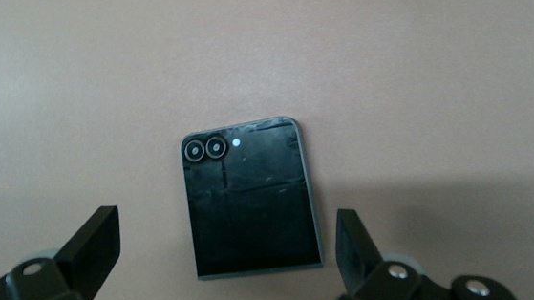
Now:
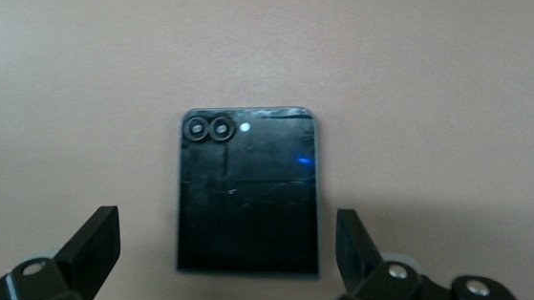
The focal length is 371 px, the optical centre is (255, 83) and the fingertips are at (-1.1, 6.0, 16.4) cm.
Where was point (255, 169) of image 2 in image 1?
[250, 178]
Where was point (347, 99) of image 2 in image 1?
[324, 101]
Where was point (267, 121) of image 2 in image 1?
[255, 134]
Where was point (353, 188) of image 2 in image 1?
[343, 179]
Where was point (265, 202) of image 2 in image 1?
[263, 205]
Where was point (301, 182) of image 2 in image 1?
[292, 182]
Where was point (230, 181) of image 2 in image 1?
[231, 192]
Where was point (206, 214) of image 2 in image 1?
[215, 225]
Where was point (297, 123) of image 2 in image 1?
[280, 131]
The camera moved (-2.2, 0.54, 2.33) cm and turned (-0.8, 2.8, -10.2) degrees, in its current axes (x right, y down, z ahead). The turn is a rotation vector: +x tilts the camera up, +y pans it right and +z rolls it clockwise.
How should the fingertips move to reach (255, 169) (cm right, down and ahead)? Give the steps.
Same point in image 1: (250, 178)
Lens distortion: small
Without the rotation = (250, 178) rotated by (0.8, -2.8, 10.2) degrees = (216, 169)
Disparity in x = 216 - 255 = -39 px
Pixels from centre = 216 - 255 = -39 px
Depth = (focal length * move right - pixels from centre * move ahead) / disparity = (371 * (-2.2) - (-39) * 2.33) / (-39) = (-816.2 - (-90.87)) / (-39) = -725.33 / (-39) = 18.6 cm
Right of the camera = (x - centre x) * depth / focal length = (255 - 255) * 18.6 / 371 = 0.0 cm
Down from the camera = (y - centre y) * depth / focal length = (169 - 83) * 18.6 / 371 = 4.3 cm
From the fingertips = (right, down, depth) - fingertips = (0.0, 4.3, 18.6) - (-1.1, 6.0, 16.4) = (1.1, -1.7, 2.2) cm
Would closing now pinch that exact spot? no
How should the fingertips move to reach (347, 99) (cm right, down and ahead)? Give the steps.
Same point in image 1: (324, 101)
Lens distortion: small
Without the rotation = (324, 101) rotated by (0.8, -2.8, 10.2) degrees = (302, 106)
Disparity in x = 302 - 347 = -45 px
Pixels from centre = 302 - 255 = 47 px
Depth = (focal length * move right - pixels from centre * move ahead) / disparity = (371 * (-2.2) - 47 * 2.33) / (-45) = (-816.2 - 109.51) / (-45) = -925.71 / (-45) = 20.6 cm
Right of the camera = (x - centre x) * depth / focal length = (347 - 255) * 20.6 / 371 = 5.1 cm
Down from the camera = (y - centre y) * depth / focal length = (99 - 83) * 20.6 / 371 = 0.9 cm
From the fingertips = (right, down, depth) - fingertips = (5.1, 0.9, 20.6) - (-1.1, 6.0, 16.4) = (6.2, -5.1, 4.2) cm
Would closing now pinch that exact spot? no
